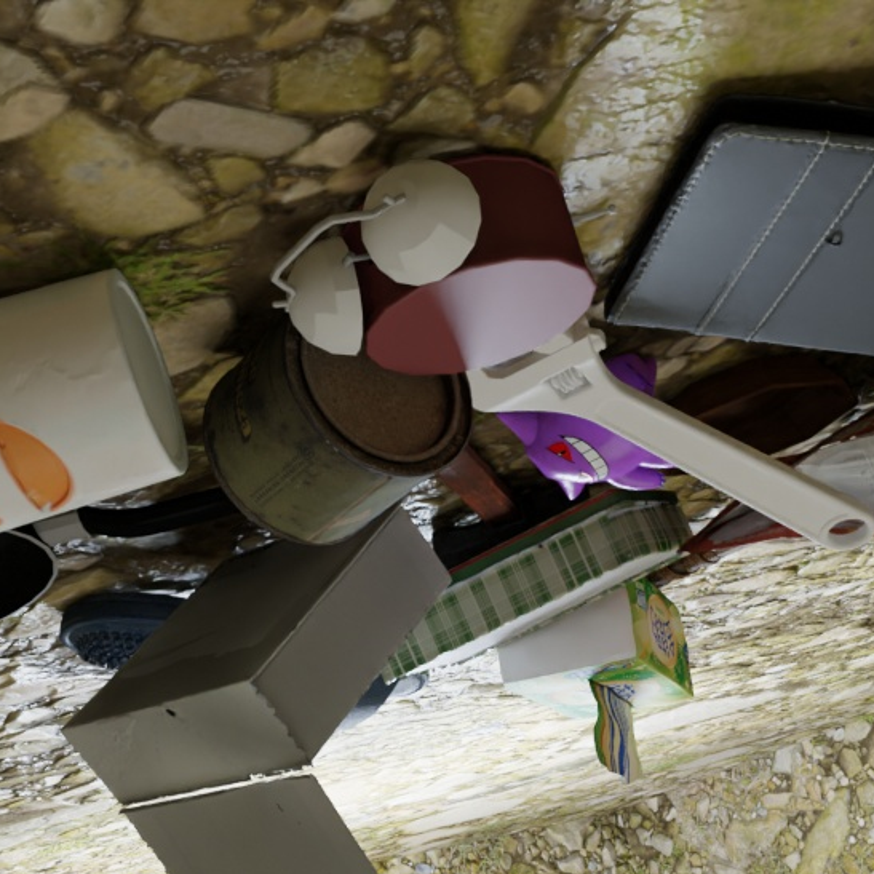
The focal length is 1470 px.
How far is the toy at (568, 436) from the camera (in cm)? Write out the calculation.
Edge pixels: (497, 415), (654, 390)
Physical size ≈ 8.3 cm
Size in the image = sqrt((654 - 497)^2 + (415 - 390)^2) = 159 px
Depth = focal length * physical size / size in the image = 1470 * 8.3 / 159 = 76.7 cm
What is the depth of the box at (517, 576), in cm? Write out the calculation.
Edge pixels: (381, 672), (688, 526)
Physical size ≈ 21.9 cm
Size in the image = sqrt((688 - 381)^2 + (672 - 526)^2) = 340 px
Depth = focal length * physical size / size in the image = 1470 * 21.9 / 340 = 94.7 cm
